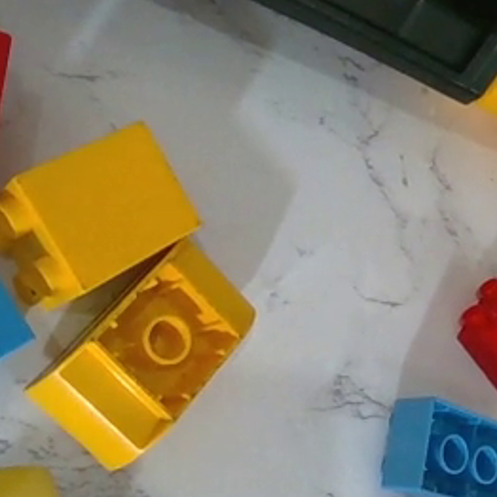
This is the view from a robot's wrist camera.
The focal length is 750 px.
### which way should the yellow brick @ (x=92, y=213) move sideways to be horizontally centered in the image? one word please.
right

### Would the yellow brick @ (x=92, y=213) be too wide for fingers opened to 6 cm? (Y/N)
N

